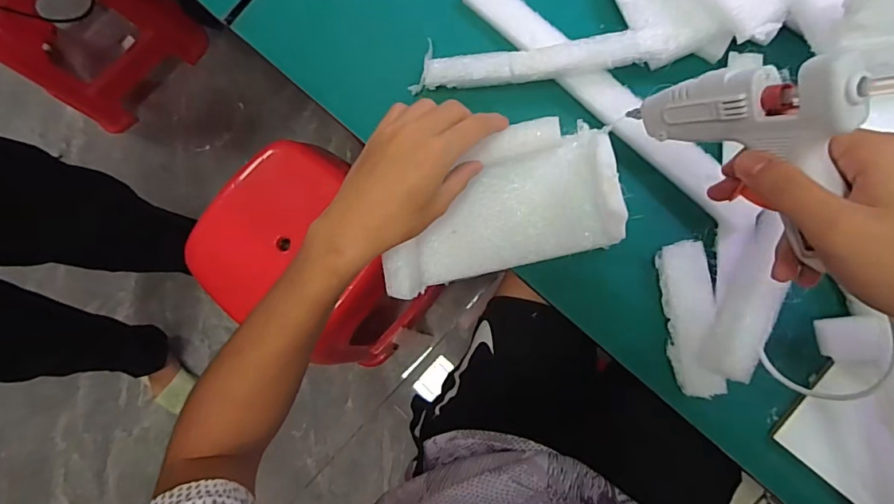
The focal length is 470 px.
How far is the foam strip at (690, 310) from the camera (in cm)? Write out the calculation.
Endpoints: (679, 241), (702, 397)
Actual span ≈ 12.9 cm
Span in pixels = √((702 - 679)² + (397 - 241)²) = 158 px
Distance = focal length · actual span / span in pixels = 470 · 12.9 / 158 = 38.4 cm
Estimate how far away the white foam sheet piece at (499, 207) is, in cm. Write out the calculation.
Endpoints: (382, 256), (623, 193)
Actual span ≈ 20.6 cm
Span in pixels = √((623 - 382)² + (256 - 193)²) = 249 px
Distance = focal length · actual span / span in pixels = 470 · 20.6 / 249 = 38.9 cm
